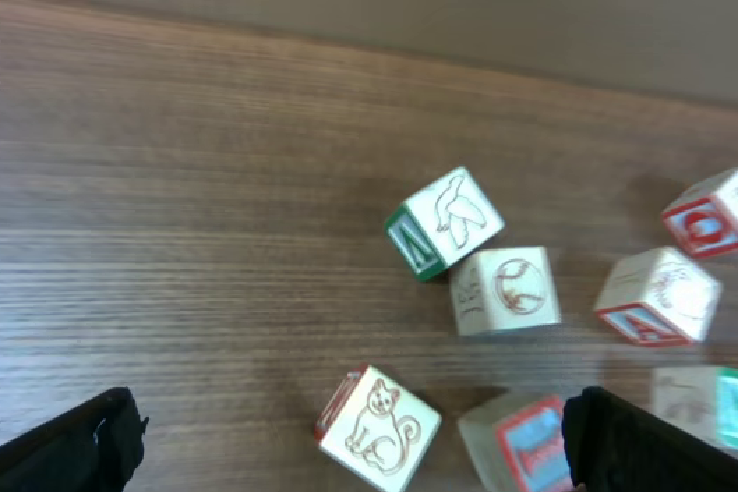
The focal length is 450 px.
The pale wooden cube near 378,424: offset from the fingertips, in the hand frame in inches? Just the number. Positive means left and up and forward. [-0.3, -1.7, 1.5]
How far does the red-faced cube near 723,215 lie from the point of view of this shot in inches? Just the number. 8.1
The red-faced cube near 723,215: left or right of the hand? right
